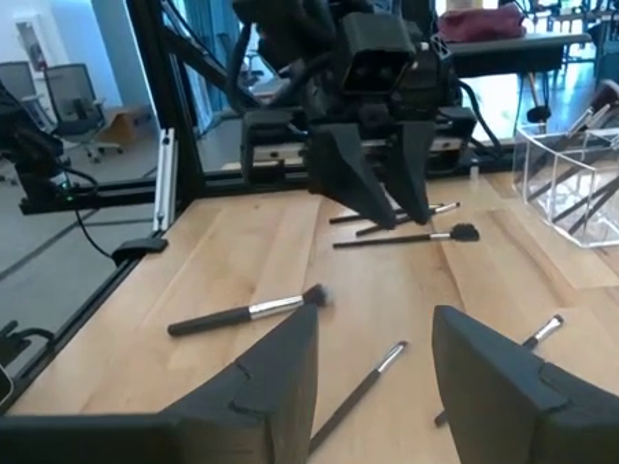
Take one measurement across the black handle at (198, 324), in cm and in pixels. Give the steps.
Actual span ~ 6.5 cm
Edges: (169, 331), (248, 313)
Span in the image = sqrt((248 - 169)**2 + (331 - 313)**2) = 81 px
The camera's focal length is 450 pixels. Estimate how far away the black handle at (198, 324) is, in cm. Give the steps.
Distance = focal length * actual span / span in the image = 450 * 6.5 / 81 = 36.1 cm
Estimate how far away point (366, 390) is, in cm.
29.0
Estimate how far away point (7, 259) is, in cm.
258.4
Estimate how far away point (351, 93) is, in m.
0.322
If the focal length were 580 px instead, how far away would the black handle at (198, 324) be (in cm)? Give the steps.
Distance = focal length * actual span / span in the image = 580 * 6.5 / 81 = 46.5 cm
